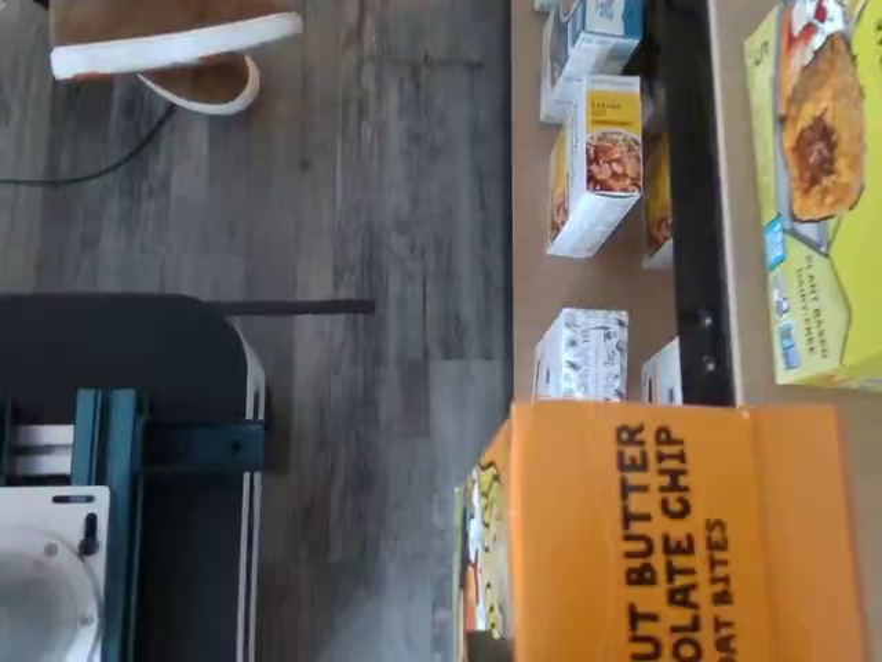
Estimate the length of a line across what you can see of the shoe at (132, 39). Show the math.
Physical size ~ 26.1 cm
Opposite edges: (51, 39), (279, 39)
Apparent size = 279 - 51 = 228 px
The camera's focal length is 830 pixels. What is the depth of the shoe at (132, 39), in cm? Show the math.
Depth = focal length * physical size / apparent size = 830 * 26.1 / 228 = 95.0 cm
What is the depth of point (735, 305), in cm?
34.5
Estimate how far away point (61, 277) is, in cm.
106.3
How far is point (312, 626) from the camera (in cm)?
98.4
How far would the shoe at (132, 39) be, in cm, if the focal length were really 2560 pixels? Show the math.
Depth = focal length * physical size / apparent size = 2560 * 26.1 / 228 = 293.1 cm
